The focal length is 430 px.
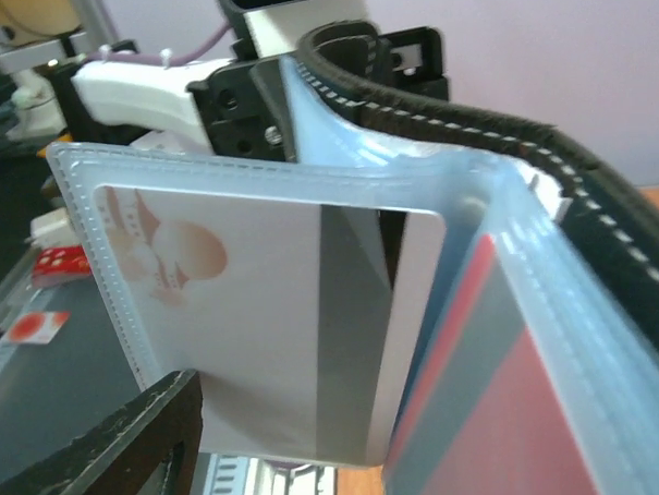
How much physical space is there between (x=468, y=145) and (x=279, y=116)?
9.1cm

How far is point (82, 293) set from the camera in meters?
0.667

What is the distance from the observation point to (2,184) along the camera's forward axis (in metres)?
2.848

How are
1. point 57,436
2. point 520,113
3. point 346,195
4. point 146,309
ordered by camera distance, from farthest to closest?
point 520,113 > point 57,436 > point 146,309 > point 346,195

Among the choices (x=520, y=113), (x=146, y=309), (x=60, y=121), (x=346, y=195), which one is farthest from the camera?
(x=60, y=121)

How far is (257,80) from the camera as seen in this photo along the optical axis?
0.152 m

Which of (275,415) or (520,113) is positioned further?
(520,113)

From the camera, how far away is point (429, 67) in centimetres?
17.7

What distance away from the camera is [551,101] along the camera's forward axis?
0.634m

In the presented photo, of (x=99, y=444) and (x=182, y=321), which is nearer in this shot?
(x=99, y=444)

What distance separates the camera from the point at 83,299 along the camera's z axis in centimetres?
65.6

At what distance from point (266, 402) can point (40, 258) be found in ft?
2.436

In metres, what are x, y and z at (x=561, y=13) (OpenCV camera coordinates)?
(0.305, -0.307, 0.552)

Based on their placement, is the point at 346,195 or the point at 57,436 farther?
the point at 57,436

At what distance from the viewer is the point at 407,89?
17.6 cm

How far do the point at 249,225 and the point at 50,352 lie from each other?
65.8cm

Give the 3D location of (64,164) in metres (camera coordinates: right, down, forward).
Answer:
(-0.042, -0.013, 0.068)

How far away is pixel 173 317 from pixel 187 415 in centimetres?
2.3

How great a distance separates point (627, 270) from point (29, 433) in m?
0.631

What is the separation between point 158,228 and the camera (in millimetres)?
73

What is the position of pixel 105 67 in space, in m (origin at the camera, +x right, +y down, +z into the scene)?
(-0.206, -0.166, 0.388)

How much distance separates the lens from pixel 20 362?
0.583 metres

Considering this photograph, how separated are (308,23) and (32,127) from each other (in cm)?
127.6
